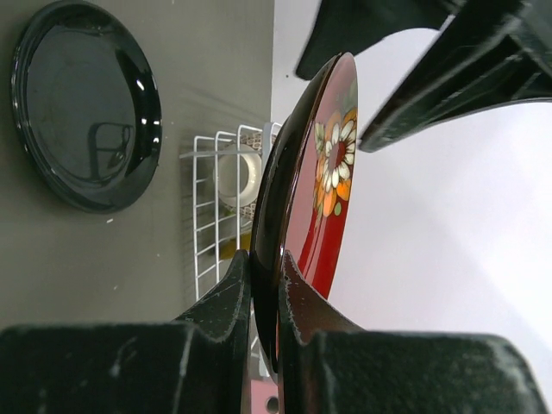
Euclidean distance the surface at 203,78 to the surface at 59,179:
29 cm
depth at the surface at 260,241:
12 cm
range the surface at 172,129 to the surface at 177,242:
13 cm
depth gap the surface at 203,78 vs the surface at 172,129:
7 cm
nearer to lens (the surface at 452,283 / the surface at 177,242):
the surface at 177,242
the surface at 59,179 camera range:
21 cm
depth of the surface at 528,199:
73 cm
the surface at 528,199 → the surface at 452,283 length:
25 cm
